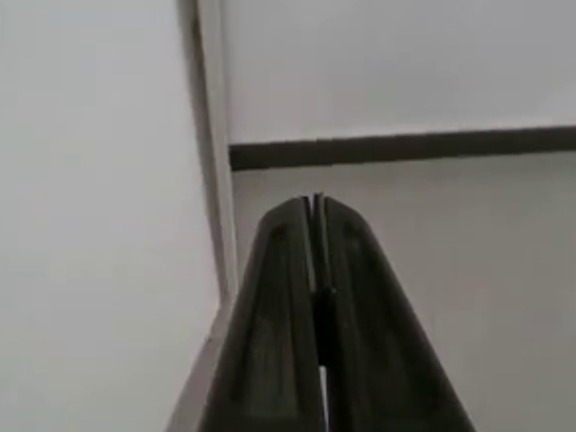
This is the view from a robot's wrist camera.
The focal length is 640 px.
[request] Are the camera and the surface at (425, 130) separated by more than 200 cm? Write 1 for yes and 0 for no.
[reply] 0
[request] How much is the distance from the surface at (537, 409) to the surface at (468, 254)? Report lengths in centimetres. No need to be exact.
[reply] 25 cm
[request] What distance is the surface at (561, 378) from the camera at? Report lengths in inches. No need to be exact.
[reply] 37 in
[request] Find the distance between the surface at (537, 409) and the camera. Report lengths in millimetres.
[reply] 937 mm
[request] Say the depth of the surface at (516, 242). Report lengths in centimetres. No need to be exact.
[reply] 103 cm
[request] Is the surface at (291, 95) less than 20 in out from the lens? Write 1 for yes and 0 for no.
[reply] 0
